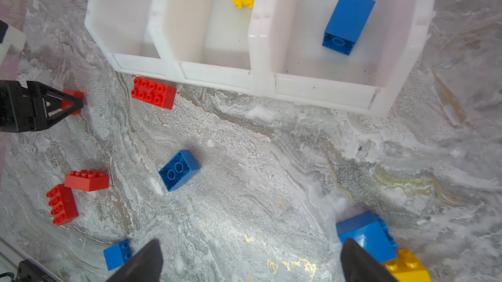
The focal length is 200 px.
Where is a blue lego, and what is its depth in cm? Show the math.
Position in the image: (354, 7)
Edge pixels: (332, 14), (362, 28)
Apparent span = √((362 - 332)² + (28 - 14)²) = 33 px
True span ≈ 3.1 cm
Depth = focal length · true span / apparent span = 200 · 3.1 / 33 = 18.8 cm
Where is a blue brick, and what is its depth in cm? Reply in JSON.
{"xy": [118, 256], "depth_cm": 30.8}
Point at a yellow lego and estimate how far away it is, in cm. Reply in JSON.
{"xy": [407, 269], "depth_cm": 17.2}
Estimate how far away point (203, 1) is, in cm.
26.0
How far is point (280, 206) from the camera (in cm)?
24.0
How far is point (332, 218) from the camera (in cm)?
22.0
